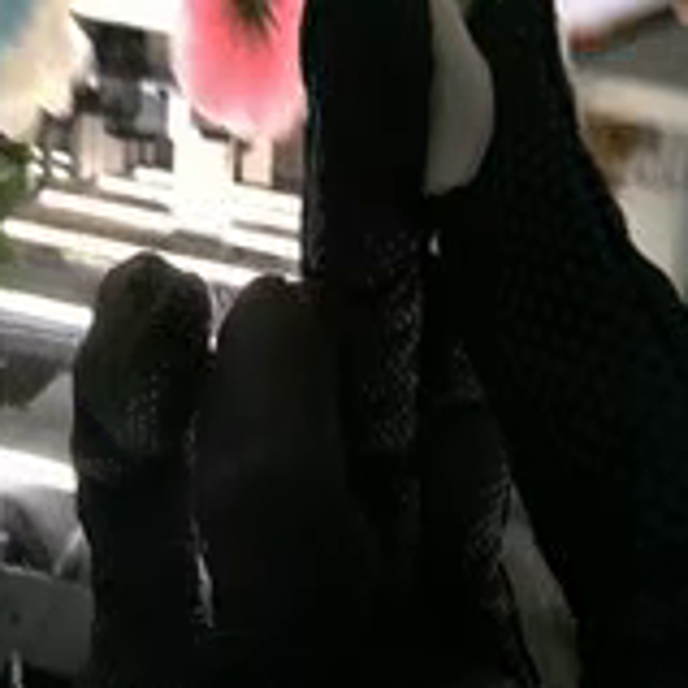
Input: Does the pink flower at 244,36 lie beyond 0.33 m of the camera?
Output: No.
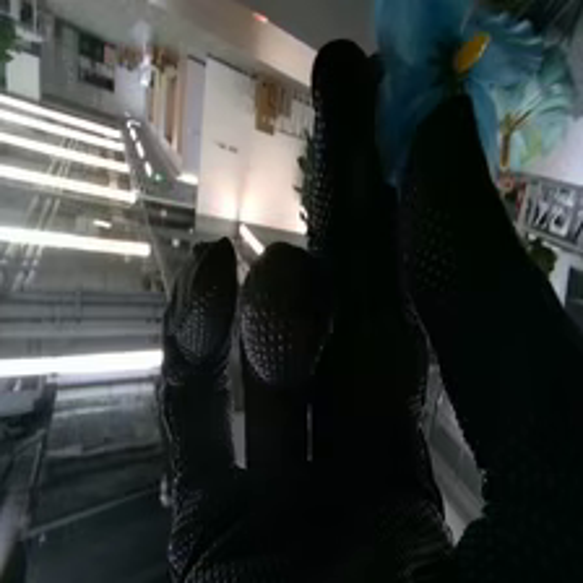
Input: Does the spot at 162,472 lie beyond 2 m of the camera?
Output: Yes.
